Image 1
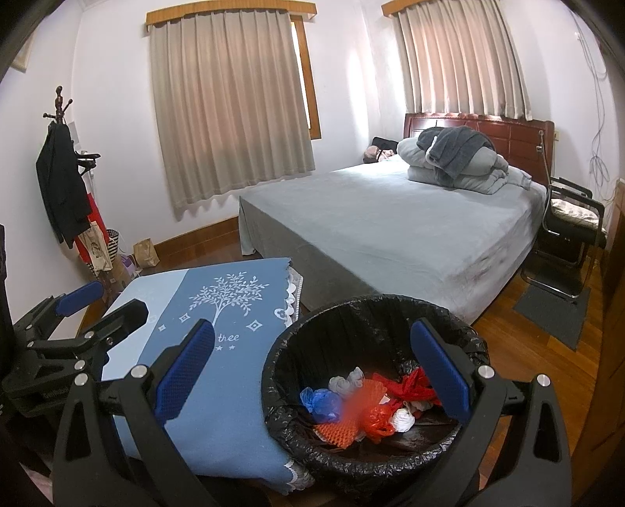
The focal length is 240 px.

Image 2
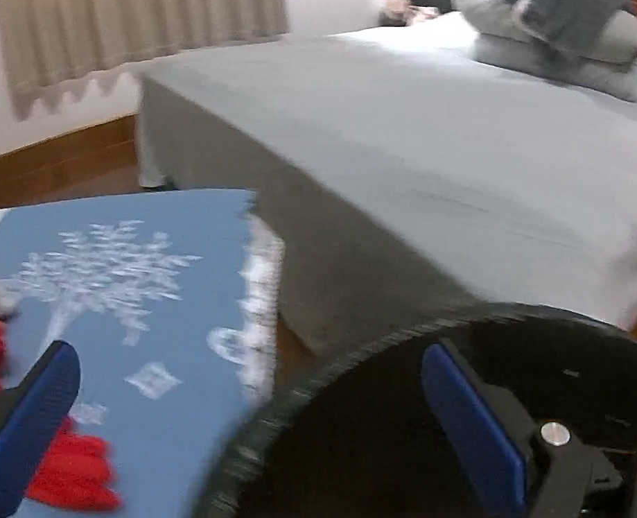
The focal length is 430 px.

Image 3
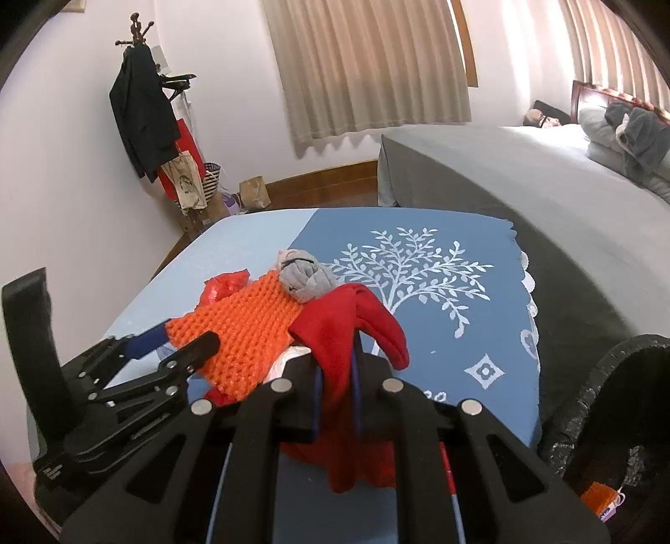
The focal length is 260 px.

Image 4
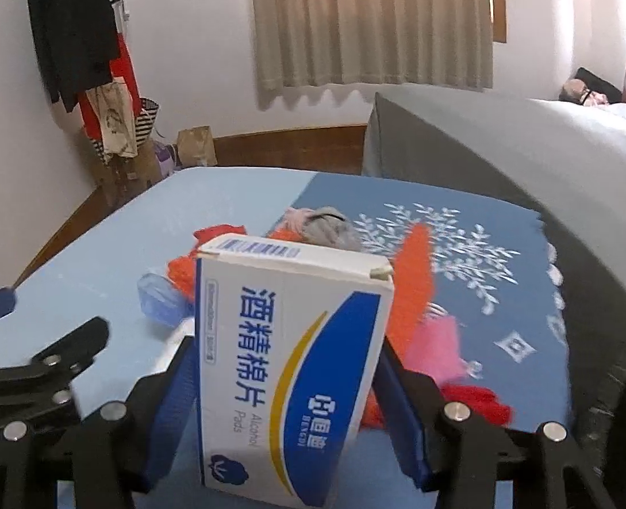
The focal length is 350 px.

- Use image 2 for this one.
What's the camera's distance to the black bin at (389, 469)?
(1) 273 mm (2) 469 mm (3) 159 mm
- 1
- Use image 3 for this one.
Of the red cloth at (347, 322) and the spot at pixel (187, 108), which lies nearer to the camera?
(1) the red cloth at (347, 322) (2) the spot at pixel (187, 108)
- 1
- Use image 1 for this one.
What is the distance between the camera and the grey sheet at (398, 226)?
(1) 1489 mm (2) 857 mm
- 2
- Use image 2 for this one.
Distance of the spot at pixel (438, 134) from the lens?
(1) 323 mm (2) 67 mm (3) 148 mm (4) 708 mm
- 4
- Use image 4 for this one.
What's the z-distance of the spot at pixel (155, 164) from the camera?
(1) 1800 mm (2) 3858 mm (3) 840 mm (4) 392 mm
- 1
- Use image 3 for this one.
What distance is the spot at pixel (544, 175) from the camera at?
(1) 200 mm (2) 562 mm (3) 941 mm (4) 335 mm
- 2
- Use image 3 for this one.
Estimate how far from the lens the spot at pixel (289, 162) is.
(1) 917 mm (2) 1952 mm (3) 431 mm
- 2
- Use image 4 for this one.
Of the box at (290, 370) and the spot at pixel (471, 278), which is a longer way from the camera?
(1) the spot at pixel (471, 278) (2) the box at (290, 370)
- 1
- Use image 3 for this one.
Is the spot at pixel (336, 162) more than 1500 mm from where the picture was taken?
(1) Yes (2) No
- 1
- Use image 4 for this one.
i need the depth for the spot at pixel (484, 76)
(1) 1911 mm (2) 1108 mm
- 1
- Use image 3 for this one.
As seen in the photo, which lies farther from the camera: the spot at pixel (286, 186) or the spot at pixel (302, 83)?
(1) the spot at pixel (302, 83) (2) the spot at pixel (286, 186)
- 2
